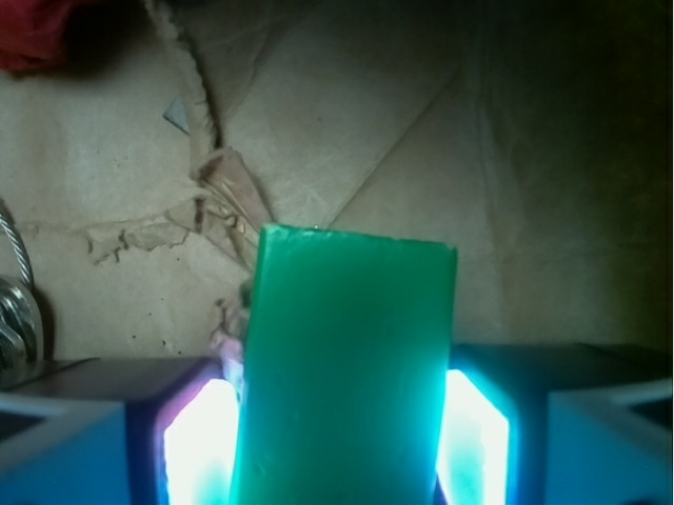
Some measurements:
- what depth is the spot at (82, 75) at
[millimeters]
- 66 millimeters
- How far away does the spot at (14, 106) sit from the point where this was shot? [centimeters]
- 6.5 centimeters
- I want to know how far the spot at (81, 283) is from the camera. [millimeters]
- 64 millimeters
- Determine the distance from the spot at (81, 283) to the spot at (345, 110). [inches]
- 2.4 inches
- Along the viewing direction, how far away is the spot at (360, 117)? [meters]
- 0.066 meters
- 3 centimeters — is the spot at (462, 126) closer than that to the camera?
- No
